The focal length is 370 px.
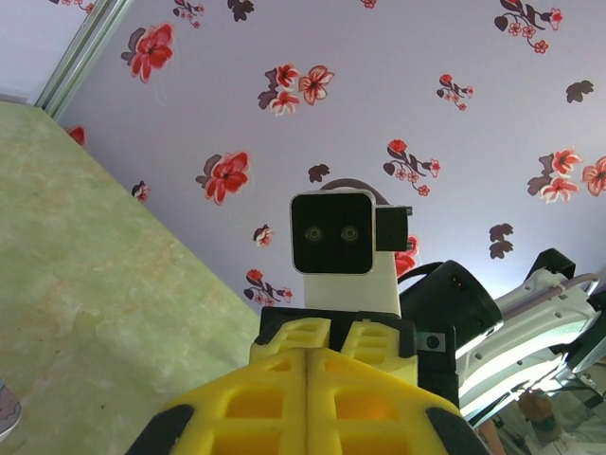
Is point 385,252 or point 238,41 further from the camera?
point 238,41

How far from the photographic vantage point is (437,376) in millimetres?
172

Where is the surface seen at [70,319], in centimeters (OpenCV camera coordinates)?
(-25.7, 10.2, 40.7)

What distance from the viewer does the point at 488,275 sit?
68.7 cm

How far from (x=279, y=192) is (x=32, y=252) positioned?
1.337 ft

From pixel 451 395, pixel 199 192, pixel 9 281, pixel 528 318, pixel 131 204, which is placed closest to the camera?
pixel 451 395

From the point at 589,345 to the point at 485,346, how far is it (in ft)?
0.448

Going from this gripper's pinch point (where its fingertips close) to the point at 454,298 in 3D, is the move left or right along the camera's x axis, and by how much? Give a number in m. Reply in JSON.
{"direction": "right", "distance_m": 0.099}

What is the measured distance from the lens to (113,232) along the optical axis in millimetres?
574

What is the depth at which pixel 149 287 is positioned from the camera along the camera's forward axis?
0.538 meters

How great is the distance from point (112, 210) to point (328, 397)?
0.639m

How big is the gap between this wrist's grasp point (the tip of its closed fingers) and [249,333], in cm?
55.9

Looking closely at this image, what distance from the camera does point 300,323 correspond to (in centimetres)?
15.7

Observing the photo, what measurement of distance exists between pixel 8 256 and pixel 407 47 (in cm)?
65.6

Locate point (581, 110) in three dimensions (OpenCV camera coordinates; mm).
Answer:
(463, -194, 612)

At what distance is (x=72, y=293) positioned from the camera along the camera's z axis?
0.434 meters

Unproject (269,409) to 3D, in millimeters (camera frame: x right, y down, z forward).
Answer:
(-6, 35, 71)

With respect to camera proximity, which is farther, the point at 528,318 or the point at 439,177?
the point at 439,177

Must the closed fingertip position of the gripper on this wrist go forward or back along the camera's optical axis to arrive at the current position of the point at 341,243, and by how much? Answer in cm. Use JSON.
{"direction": "forward", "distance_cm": 8.9}

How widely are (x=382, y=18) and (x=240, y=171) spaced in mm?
371

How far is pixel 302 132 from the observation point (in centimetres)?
69.4

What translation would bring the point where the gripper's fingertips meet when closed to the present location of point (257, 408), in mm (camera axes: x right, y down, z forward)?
(-10, 5, -24)

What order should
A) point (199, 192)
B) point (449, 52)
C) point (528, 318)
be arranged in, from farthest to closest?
point (199, 192)
point (449, 52)
point (528, 318)

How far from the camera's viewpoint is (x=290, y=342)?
0.139 m

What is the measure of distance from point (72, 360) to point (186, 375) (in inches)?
5.30

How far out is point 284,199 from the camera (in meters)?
0.722

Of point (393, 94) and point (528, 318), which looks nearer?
point (528, 318)
